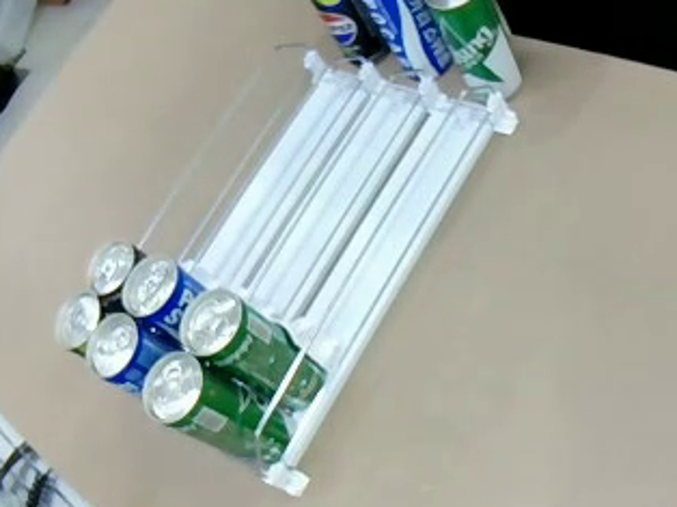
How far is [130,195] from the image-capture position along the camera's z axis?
2.910 feet

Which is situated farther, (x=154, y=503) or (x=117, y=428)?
(x=117, y=428)

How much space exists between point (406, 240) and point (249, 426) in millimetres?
211

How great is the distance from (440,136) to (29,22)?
3.025 m

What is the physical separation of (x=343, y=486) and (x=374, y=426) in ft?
0.177

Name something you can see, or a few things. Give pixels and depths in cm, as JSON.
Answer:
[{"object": "rack", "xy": [354, 169], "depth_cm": 73.8}]

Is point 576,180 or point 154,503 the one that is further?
point 154,503

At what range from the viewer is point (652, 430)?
0.511m

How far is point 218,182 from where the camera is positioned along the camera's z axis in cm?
82.5

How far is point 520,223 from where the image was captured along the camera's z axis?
0.638 metres

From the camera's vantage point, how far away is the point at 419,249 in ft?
2.185

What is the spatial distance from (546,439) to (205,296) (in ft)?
0.876

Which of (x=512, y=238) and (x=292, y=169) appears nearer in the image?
(x=512, y=238)

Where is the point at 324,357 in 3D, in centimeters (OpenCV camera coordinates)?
(-1.2, 8.6, 65.3)

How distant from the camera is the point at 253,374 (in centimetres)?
56.3

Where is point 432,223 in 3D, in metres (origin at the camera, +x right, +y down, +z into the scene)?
(0.080, -0.026, 0.669)

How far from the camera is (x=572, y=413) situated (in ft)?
1.785

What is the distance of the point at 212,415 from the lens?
0.540m
